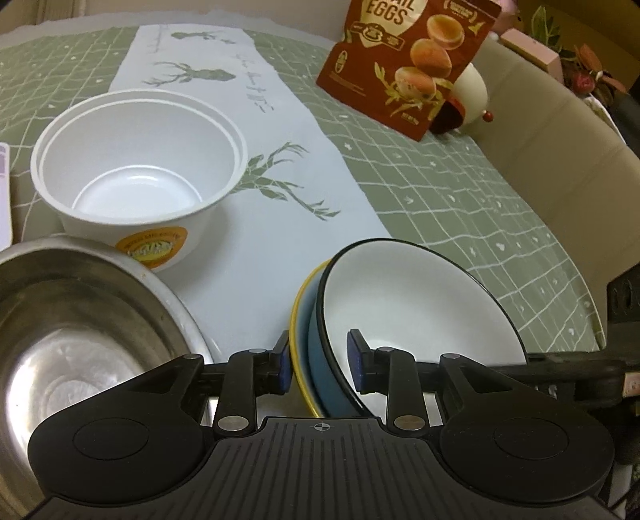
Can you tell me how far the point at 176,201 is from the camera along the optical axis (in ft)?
0.738

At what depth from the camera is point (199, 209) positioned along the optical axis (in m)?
0.142

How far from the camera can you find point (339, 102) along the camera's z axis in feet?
1.646

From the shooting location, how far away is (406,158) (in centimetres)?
44.4

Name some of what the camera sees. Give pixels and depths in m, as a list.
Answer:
- snack bag [404, 60]: 0.444 m
- white paper bowl [136, 168]: 0.216 m
- nested blue bowl [420, 304]: 0.202 m
- pale runner [280, 224]: 0.253 m
- steel bowl [76, 340]: 0.128 m

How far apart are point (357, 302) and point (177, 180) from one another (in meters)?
0.180

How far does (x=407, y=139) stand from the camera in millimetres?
507

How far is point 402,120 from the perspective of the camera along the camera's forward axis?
1.692ft

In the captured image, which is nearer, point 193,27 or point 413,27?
point 413,27

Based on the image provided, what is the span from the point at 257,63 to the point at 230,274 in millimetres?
506

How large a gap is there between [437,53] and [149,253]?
1.860 ft

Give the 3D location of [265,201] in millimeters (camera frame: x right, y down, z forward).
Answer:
(-51, -56, 263)

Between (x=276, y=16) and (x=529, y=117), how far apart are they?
1767 millimetres

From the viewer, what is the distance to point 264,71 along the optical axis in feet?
1.554

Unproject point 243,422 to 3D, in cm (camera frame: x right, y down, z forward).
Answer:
(-1.8, 3.7, 6.0)

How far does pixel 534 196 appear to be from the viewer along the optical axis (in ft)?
1.918

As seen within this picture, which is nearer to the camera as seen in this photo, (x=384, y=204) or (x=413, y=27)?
(x=384, y=204)
